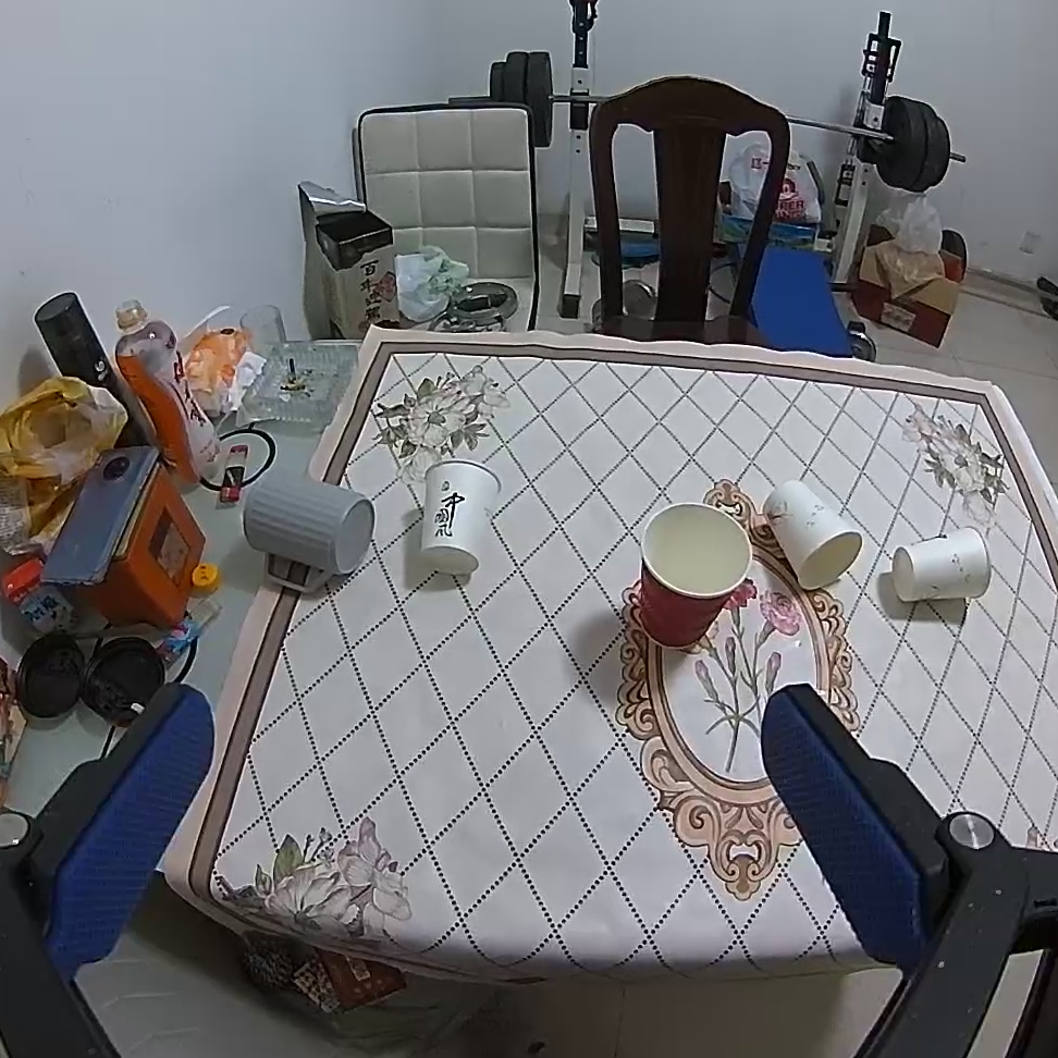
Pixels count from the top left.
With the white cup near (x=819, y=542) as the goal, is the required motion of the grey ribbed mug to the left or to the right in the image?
right
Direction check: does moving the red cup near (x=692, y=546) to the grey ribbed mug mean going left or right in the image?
left
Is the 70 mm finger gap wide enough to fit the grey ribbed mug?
no
